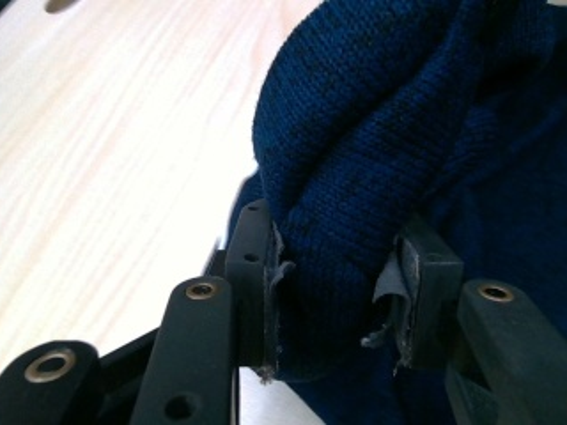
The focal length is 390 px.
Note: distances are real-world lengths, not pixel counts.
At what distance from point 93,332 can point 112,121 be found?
144mm

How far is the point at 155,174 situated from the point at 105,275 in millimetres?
63

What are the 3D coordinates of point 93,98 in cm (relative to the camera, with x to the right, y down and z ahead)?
(-13.9, -8.4, 28.3)

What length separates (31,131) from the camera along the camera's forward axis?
11.32 inches

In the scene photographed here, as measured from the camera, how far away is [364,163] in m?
0.080

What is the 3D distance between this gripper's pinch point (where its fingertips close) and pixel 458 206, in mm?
55

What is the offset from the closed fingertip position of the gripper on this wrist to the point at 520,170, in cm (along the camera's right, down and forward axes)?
(8.1, -2.4, 3.6)

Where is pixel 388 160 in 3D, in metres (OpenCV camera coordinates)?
(0.022, -0.011, 0.079)

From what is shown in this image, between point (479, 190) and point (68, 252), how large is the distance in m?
0.212

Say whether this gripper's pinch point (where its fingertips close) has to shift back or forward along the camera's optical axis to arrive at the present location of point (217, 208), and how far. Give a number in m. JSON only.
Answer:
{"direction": "forward", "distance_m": 0.088}

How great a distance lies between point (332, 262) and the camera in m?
0.085

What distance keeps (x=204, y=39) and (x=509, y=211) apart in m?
0.230

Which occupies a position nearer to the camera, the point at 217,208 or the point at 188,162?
the point at 217,208

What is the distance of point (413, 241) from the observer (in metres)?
0.083

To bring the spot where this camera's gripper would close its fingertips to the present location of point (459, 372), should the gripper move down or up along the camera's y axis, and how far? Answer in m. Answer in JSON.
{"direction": "down", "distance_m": 0.022}

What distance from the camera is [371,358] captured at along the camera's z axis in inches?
4.63

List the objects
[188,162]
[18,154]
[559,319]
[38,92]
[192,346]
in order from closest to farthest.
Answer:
[192,346] < [559,319] < [188,162] < [18,154] < [38,92]

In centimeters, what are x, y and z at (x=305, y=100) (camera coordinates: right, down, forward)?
(0.4, -2.3, 7.7)

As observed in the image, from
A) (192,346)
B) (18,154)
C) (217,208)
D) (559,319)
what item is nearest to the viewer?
(192,346)

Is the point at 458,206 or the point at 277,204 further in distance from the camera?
the point at 458,206

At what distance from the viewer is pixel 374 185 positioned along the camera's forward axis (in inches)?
3.16

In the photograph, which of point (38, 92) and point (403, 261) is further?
point (38, 92)

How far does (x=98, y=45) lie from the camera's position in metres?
0.318

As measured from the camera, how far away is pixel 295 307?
0.092 m

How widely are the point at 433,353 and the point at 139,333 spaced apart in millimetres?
145

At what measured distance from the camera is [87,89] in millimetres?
291
